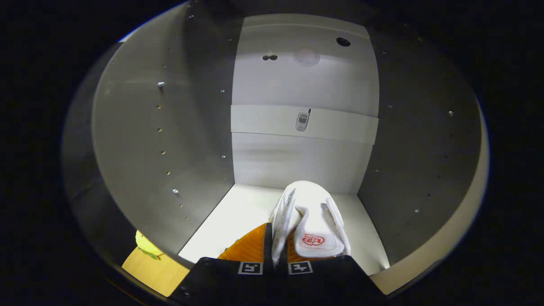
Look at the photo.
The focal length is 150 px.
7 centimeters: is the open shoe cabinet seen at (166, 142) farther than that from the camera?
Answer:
Yep
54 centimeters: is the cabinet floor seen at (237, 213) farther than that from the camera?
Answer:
Nope
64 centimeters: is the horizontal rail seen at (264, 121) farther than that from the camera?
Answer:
Nope
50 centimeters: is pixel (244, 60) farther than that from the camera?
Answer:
Nope
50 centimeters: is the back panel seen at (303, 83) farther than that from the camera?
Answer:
Nope
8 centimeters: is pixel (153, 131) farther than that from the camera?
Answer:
Yep
